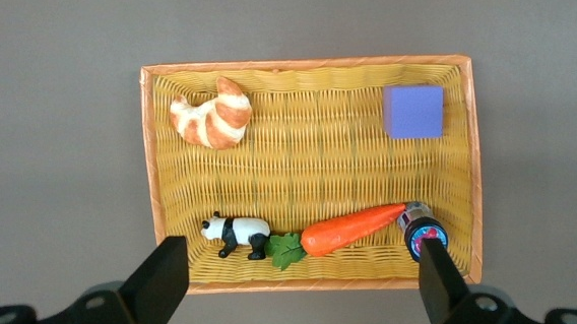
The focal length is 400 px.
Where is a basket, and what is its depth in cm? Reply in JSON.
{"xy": [315, 158], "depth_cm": 52.9}
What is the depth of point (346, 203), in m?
0.532
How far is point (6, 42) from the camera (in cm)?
52.7
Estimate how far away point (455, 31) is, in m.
0.523
